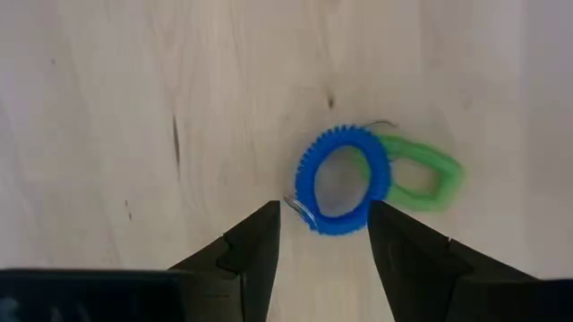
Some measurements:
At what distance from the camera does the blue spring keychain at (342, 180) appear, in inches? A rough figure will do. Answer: 6 inches
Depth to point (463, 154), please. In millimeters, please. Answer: 157 millimeters
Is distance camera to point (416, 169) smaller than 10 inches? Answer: Yep
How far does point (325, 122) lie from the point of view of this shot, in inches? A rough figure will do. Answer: 6 inches
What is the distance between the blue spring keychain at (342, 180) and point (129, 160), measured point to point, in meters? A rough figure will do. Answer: 0.12 meters
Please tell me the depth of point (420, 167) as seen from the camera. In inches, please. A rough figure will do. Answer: 6 inches
